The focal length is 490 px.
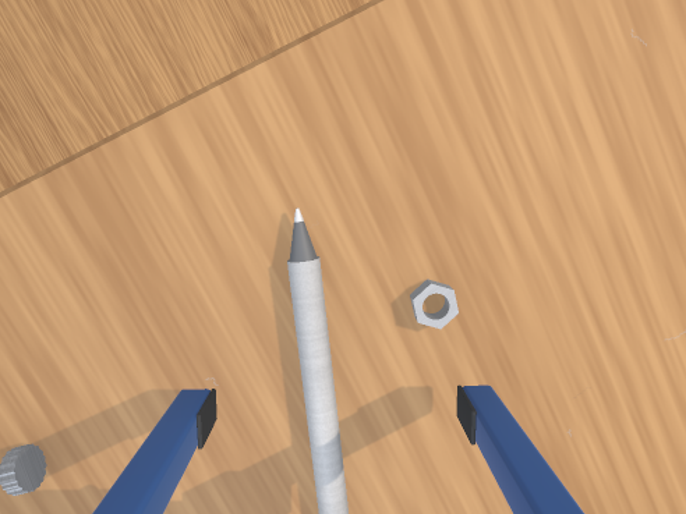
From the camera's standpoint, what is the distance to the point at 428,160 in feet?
0.484

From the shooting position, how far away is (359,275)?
153 millimetres

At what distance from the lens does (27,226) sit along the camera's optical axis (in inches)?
5.89

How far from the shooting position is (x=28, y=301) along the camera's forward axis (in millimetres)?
154

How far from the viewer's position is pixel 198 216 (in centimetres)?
15.0

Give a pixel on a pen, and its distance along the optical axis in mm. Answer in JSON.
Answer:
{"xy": [317, 375], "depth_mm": 149}

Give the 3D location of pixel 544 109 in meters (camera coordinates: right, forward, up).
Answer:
(0.060, 0.145, 0.044)

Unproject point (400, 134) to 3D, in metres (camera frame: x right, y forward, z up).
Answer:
(0.017, 0.146, 0.037)

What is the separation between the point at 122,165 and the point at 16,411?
8.8 centimetres

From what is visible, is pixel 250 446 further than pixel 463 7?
Yes

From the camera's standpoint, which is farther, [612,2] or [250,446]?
[250,446]

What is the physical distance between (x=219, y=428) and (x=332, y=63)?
0.396 feet

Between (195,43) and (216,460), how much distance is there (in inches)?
30.14

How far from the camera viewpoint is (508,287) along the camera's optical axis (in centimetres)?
15.5

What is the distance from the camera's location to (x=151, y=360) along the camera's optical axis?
157 mm

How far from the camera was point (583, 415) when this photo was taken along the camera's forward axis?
162 millimetres

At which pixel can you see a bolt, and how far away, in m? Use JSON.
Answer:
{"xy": [20, 470], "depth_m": 0.151}

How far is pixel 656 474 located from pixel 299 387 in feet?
0.413

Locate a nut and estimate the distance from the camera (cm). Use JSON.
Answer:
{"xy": [445, 309], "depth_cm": 15.2}
